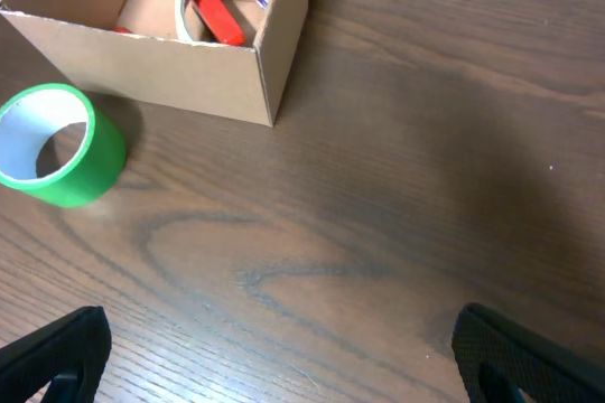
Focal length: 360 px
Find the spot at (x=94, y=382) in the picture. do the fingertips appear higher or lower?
higher
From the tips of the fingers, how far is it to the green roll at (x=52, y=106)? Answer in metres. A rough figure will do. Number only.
0.30
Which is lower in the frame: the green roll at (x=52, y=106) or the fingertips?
the fingertips
